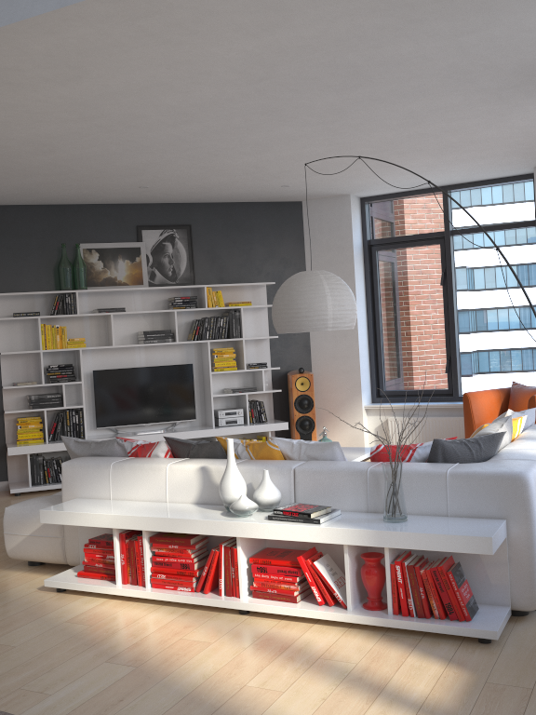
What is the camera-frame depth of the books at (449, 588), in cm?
390.2
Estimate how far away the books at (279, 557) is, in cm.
438.5
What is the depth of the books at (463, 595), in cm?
388.8
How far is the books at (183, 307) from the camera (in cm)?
904.5
